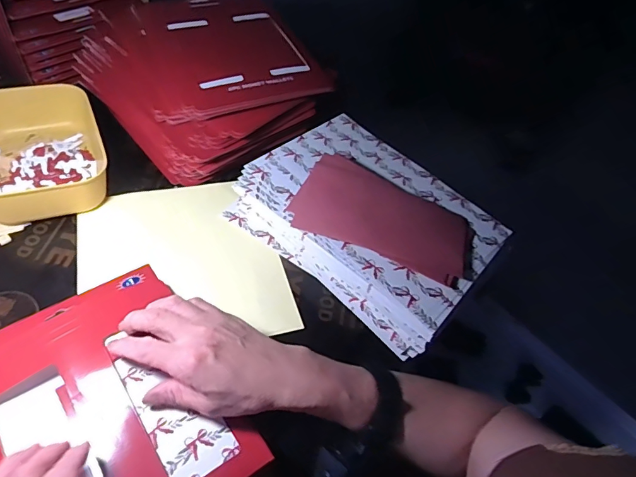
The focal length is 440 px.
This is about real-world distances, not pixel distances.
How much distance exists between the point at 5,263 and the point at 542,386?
891 millimetres

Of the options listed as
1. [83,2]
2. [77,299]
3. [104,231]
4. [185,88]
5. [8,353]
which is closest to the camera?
[8,353]

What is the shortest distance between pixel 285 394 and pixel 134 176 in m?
0.345

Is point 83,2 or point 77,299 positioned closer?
point 77,299

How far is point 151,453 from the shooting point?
33.8cm

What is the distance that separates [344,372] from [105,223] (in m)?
0.321

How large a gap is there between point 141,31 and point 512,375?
851 millimetres

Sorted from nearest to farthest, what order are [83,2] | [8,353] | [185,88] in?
[8,353], [185,88], [83,2]

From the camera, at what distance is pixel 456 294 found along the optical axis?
17.79 inches

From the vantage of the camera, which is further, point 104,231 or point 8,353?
point 104,231

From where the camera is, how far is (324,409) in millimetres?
354

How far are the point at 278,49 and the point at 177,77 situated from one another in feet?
0.511

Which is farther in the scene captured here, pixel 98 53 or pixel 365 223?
pixel 98 53

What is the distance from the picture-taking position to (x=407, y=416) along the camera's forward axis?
383mm

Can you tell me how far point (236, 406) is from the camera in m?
0.340

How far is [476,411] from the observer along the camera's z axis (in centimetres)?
40.4

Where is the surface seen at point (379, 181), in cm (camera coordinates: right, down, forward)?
(7.0, -6.6, 52.0)

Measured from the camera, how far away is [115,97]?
1.843ft

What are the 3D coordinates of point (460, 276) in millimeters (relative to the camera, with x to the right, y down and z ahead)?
(142, 38, 461)

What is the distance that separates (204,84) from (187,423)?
1.298ft

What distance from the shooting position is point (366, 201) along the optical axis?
19.72 inches

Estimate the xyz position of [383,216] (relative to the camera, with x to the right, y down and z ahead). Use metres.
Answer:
(0.071, -0.025, 0.496)

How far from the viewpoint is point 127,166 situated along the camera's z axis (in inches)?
21.45
